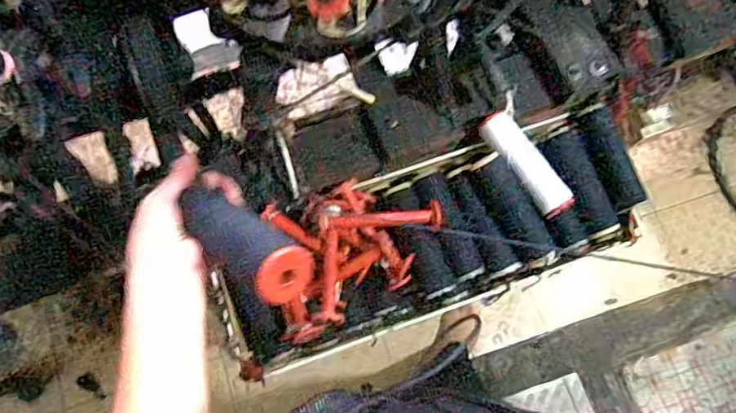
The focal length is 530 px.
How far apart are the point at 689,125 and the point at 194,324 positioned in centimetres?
149.2

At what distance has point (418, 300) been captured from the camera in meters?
0.75

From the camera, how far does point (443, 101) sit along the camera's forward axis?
777mm

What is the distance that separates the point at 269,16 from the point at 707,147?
4.419 ft

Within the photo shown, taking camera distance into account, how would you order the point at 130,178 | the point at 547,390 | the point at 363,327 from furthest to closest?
the point at 547,390
the point at 363,327
the point at 130,178

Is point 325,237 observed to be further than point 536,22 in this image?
No

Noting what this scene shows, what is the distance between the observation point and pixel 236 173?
2.367 feet

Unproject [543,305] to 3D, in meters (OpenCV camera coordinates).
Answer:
(0.440, 0.249, 1.360)

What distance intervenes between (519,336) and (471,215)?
0.71 m

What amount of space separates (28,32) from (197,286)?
0.35m

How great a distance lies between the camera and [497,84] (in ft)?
2.46

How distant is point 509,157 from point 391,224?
179 mm

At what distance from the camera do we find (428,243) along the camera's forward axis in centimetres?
72.9

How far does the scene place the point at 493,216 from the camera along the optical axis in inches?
28.73

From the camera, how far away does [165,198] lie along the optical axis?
0.44 m

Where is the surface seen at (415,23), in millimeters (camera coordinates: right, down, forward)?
(52, -204, 604)

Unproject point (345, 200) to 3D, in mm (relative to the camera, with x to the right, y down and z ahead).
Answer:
(-30, -7, 721)

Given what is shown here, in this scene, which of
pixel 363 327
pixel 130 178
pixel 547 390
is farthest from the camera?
pixel 547 390

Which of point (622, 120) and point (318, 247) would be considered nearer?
point (318, 247)

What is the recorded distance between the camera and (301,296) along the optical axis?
0.70 m

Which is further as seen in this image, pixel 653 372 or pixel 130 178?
pixel 653 372

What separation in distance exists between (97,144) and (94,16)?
145 mm

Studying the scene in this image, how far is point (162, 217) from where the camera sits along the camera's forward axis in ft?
1.42
